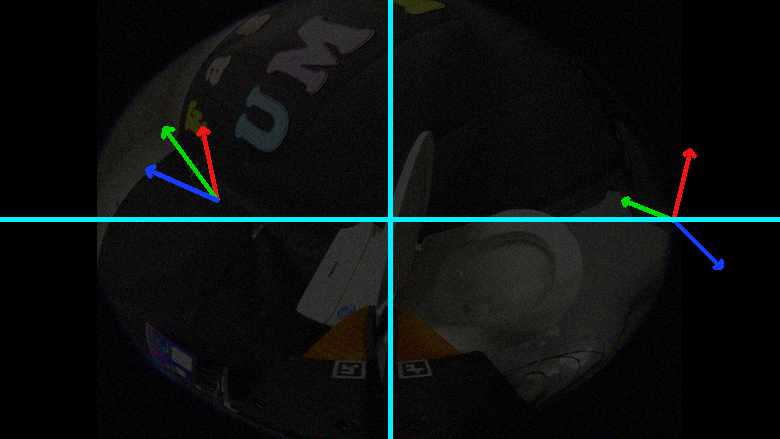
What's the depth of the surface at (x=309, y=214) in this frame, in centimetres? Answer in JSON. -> {"value_cm": 96.2}
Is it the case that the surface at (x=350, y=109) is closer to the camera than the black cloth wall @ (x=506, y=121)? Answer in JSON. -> {"value": false}
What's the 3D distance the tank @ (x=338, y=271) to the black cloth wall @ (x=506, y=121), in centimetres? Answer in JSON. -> {"value_cm": 67.7}
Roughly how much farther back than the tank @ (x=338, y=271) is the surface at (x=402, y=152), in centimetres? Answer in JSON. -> {"value_cm": 11.0}
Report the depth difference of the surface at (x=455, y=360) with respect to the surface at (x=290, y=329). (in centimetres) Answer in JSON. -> {"value_cm": -82.9}
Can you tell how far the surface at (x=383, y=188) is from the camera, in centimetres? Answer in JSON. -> {"value_cm": 73.6}
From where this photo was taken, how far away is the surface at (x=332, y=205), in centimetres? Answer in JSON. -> {"value_cm": 86.5}
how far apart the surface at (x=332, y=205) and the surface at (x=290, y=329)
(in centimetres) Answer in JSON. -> {"value_cm": 87.0}
